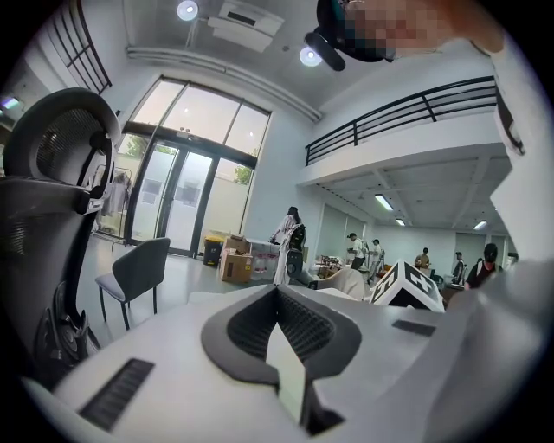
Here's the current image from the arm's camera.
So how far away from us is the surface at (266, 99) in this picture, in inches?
116.6 inches

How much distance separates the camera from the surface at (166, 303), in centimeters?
108.8 centimeters

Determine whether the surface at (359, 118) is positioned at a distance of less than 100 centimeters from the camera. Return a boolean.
False

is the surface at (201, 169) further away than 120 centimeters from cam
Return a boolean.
True

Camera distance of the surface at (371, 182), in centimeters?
274.0 centimeters

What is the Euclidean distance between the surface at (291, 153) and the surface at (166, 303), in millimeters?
4098 millimeters

